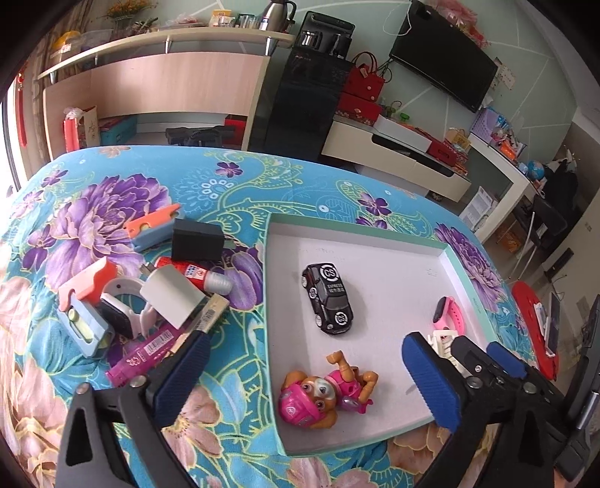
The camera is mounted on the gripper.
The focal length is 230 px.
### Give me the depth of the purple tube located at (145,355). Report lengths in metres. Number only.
0.135

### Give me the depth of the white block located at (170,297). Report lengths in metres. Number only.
0.146

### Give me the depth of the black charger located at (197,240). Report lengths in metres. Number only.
0.192

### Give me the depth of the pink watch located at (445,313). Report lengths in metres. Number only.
0.235

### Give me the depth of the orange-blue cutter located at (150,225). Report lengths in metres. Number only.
0.201

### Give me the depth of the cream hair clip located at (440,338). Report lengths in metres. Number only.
0.202

